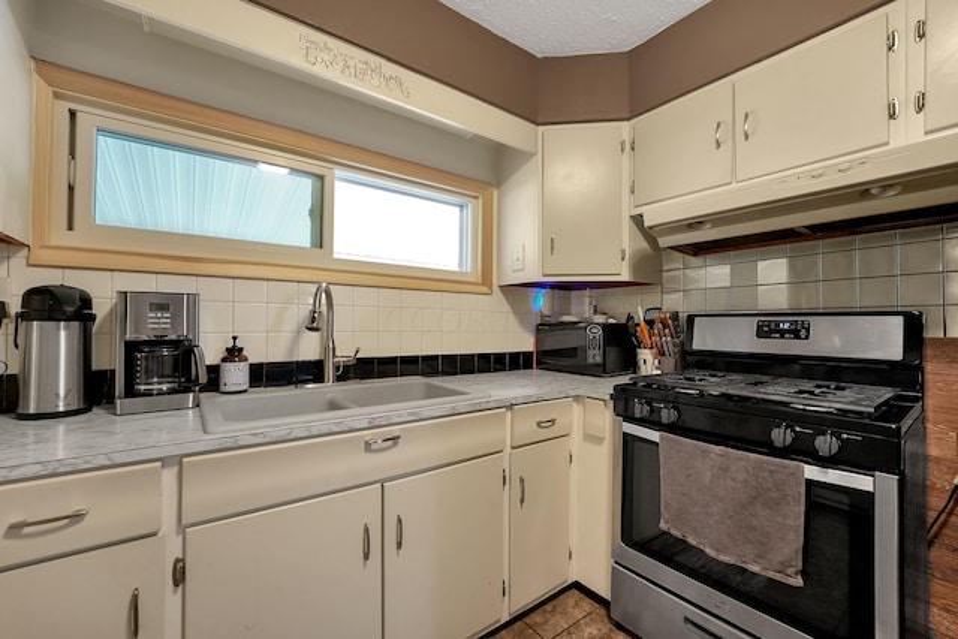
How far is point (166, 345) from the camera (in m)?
1.183
